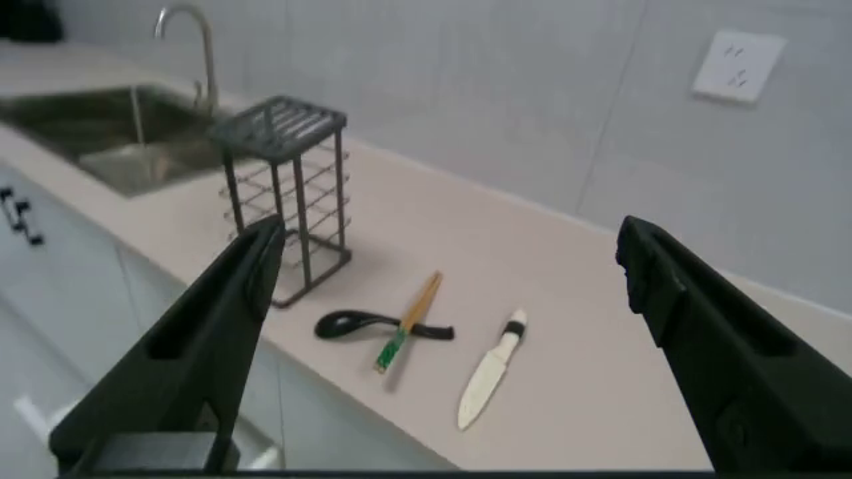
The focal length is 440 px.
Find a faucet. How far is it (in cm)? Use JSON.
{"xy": [209, 64], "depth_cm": 106.8}
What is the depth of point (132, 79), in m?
1.35
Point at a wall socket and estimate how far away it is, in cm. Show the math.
Pixel: (735, 67)
Opposite edges: (706, 52), (767, 78)
Size in the image = √((767 - 706)² + (78 - 52)²) = 66 px
Real size ≈ 9.6 cm
Depth = focal length × real size / size in the image = 440 × 9.6 / 66 = 64.0 cm
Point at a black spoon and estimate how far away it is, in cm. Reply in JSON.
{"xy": [360, 323], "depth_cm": 50.3}
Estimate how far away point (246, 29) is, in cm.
115.0
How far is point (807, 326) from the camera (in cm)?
65.2
